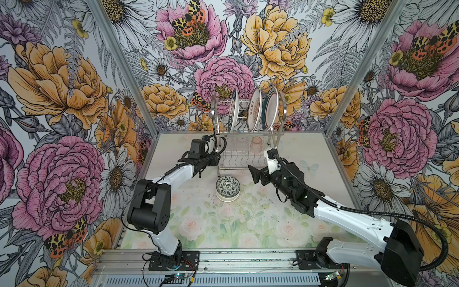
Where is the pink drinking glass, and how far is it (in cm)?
(255, 145), 102.6 cm
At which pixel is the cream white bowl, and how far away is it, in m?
(232, 198), 0.854 m
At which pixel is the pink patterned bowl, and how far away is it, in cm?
(227, 185), 92.4 cm
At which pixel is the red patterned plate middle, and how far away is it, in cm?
(253, 107), 90.2 cm
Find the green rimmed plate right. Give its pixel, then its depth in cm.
(271, 107), 90.6 cm
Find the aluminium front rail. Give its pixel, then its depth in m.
(212, 260), 0.766 m
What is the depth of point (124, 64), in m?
0.900
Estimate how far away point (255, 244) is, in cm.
80.0
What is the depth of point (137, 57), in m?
0.906
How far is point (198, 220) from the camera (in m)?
0.865
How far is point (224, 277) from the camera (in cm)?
71.5
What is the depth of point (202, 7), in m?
0.767
